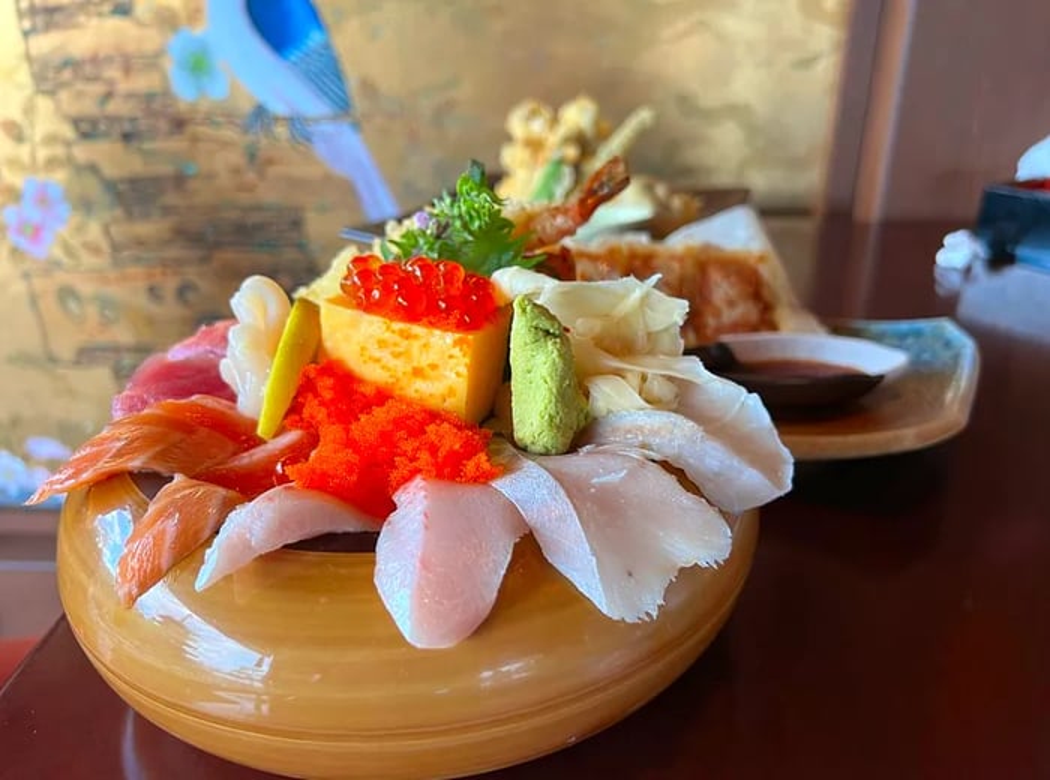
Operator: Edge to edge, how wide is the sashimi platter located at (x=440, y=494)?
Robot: Close to 18.2 centimetres.
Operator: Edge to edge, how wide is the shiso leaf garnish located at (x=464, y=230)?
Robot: Close to 4.3 centimetres.
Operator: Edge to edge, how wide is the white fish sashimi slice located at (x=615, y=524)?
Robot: Close to 3.7 centimetres.
